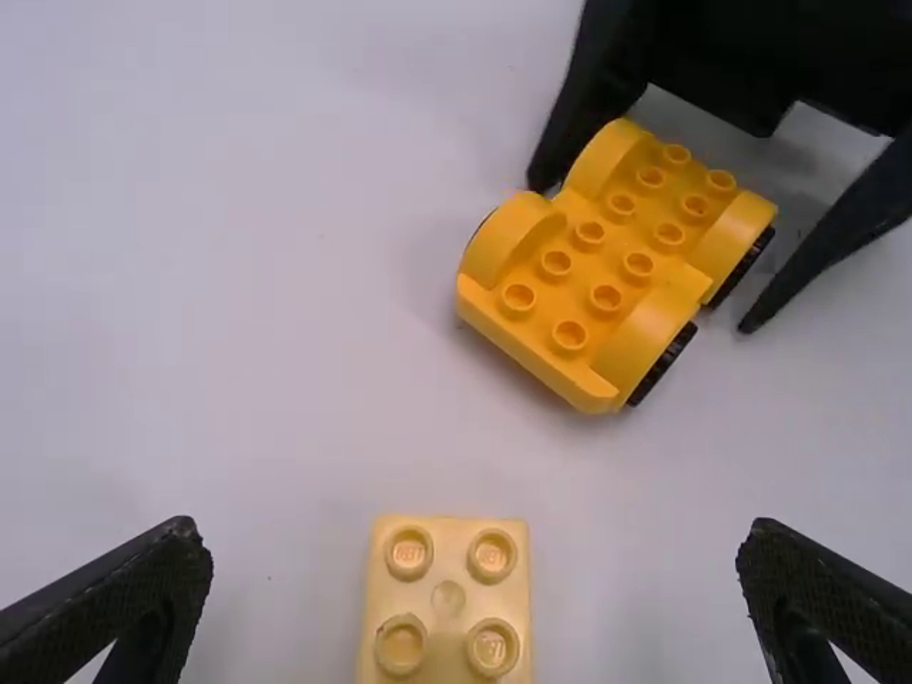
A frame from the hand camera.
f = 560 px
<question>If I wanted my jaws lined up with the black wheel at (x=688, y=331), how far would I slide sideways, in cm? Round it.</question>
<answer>right: 5 cm</answer>
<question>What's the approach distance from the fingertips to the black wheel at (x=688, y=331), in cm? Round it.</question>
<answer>5 cm</answer>
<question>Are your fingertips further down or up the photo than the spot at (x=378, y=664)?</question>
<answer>up</answer>
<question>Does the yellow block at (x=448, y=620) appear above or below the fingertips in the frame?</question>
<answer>below</answer>
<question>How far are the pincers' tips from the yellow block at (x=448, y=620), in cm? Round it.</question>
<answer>2 cm</answer>
